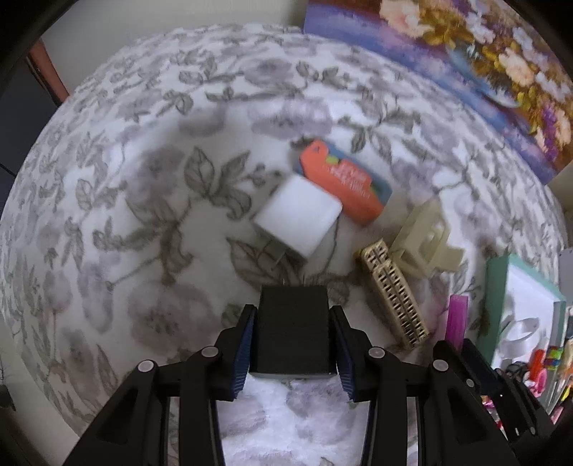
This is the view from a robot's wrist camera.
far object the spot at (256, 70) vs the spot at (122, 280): The spot at (256, 70).
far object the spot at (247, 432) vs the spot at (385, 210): The spot at (385, 210).
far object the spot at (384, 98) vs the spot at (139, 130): The spot at (384, 98).
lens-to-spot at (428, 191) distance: 0.17 m.
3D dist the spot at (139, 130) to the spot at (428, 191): 0.30 m.
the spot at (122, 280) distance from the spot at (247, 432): 0.15 m.
